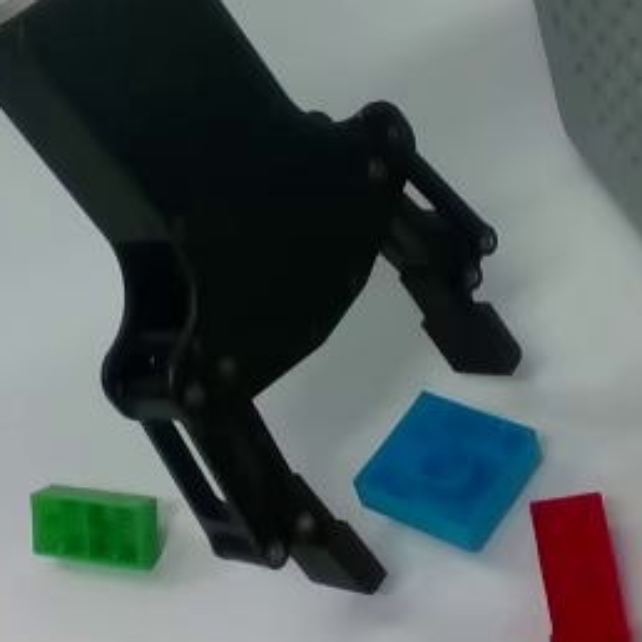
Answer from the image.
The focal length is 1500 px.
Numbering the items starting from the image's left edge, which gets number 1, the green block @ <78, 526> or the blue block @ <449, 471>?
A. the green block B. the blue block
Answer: A
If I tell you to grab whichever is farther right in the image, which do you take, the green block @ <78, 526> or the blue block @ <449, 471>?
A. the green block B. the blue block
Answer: B
